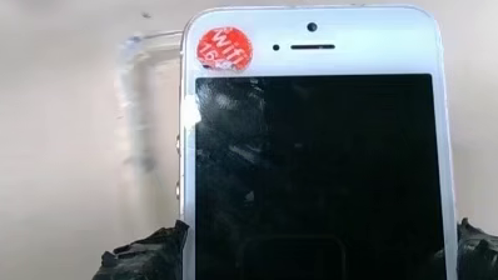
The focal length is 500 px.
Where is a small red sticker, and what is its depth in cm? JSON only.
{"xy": [225, 48], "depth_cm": 10.7}
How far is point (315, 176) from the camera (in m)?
0.101
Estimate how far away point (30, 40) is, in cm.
14.6
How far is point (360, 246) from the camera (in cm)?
9.8
